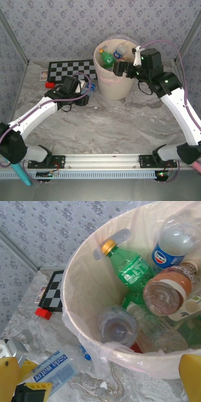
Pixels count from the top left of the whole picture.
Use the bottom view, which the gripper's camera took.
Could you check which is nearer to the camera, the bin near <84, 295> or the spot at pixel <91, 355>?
spot at pixel <91, 355>
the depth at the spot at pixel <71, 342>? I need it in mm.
550
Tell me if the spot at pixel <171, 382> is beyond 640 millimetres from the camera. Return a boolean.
False
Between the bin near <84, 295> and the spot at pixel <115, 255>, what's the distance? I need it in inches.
3.8
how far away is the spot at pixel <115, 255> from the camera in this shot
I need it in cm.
31.2
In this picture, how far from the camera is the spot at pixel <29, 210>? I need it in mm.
577
